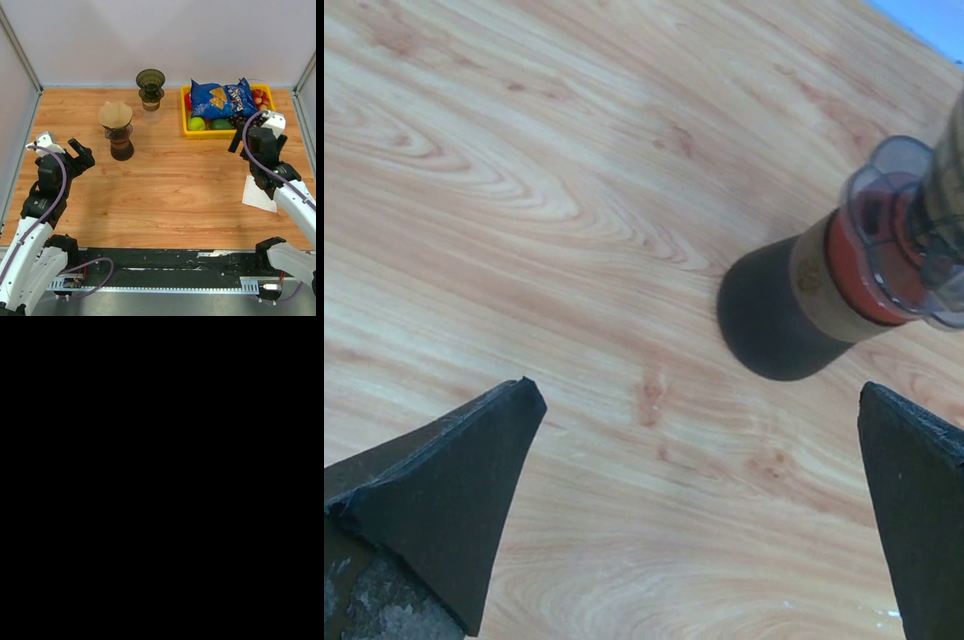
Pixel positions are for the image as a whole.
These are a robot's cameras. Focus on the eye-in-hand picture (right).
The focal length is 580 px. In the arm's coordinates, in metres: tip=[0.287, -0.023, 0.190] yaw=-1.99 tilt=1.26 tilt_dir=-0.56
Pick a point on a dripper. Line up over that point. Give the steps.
Dripper: pixel (963, 227)
Where the gripper would land: (558, 460)
Offset right in the picture ≈ 0.107 m
Offset up in the picture ≈ 0.072 m
Picture right, in the arm's axes = (cos(yaw), sin(yaw)) = (cos(-1.99), sin(-1.99)) = (-0.407, -0.913)
Picture up, in the arm's axes = (-sin(yaw), cos(yaw)) = (0.913, -0.407)
Move = offset right · picture right + offset up · picture up = 0.107 · (-0.407, -0.913) + 0.072 · (0.913, -0.407) = (0.022, -0.127) m
Goal = tip + move = (0.287, -0.023) + (0.022, -0.127) = (0.309, -0.150) m
Length of the move = √(0.022² + (-0.127)²) = 0.129 m
Lined up already (within 0.02 m)? 0.129 ≥ 0.02, so no
